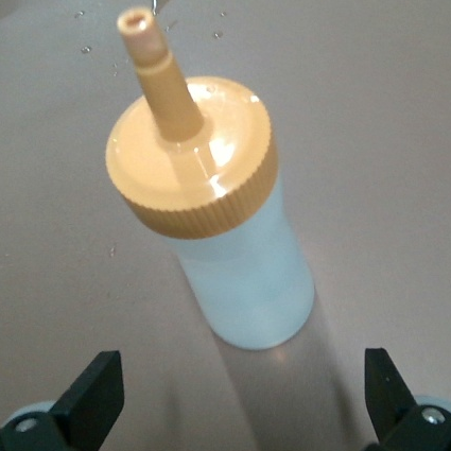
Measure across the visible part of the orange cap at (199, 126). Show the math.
Physical span ≈ 5.0 cm
Endpoints: (118, 119), (272, 133)
Apparent span = √((272 − 118)² + (133 − 119)²) = 155 px
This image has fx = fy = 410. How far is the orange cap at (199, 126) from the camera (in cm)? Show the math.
Depth = focal length × physical span / apparent span = 410 × 5.0 / 155 = 13.2 cm
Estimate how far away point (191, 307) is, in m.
0.259
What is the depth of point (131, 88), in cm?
36.8
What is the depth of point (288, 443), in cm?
21.6
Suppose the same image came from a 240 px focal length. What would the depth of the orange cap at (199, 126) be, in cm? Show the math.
Depth = focal length × physical span / apparent span = 240 × 5.0 / 155 = 7.7 cm
